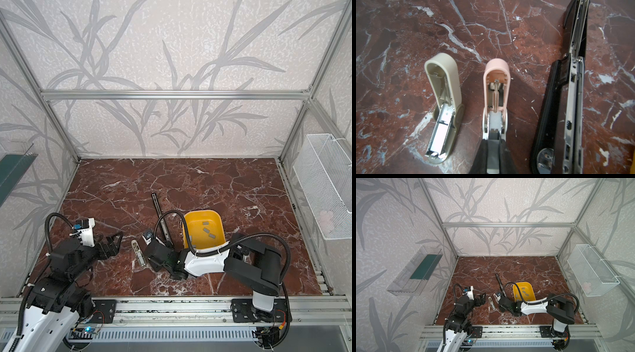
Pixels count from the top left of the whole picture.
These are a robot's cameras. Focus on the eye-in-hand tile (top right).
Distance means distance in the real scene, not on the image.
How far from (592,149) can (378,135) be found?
26.7cm

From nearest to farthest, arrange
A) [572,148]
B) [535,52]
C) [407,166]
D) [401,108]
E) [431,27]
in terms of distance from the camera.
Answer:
1. [572,148]
2. [407,166]
3. [401,108]
4. [535,52]
5. [431,27]

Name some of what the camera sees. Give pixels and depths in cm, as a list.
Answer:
- beige stapler [445,96]: 10.9 cm
- black stapler [567,105]: 10.5 cm
- open pink stapler [496,84]: 8.5 cm
- grey strip [493,149]: 8.3 cm

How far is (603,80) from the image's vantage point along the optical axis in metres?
0.148

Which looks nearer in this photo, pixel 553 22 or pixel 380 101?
pixel 380 101

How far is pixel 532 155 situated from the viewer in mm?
113

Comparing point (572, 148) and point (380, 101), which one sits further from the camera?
point (380, 101)

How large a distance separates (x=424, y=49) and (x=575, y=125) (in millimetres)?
234

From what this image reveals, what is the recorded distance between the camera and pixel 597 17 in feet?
0.630

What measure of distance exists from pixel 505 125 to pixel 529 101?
54 mm

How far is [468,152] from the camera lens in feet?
0.389

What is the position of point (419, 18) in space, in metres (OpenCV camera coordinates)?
(-0.145, -0.130, 0.196)

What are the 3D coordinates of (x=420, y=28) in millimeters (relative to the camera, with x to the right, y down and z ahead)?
(-136, -105, 187)

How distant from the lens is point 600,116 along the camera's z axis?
0.131 metres

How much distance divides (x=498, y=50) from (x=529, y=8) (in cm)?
12.0

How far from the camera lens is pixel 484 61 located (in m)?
0.161

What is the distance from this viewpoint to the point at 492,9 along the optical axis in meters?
0.203

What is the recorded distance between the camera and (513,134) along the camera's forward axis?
0.125 m
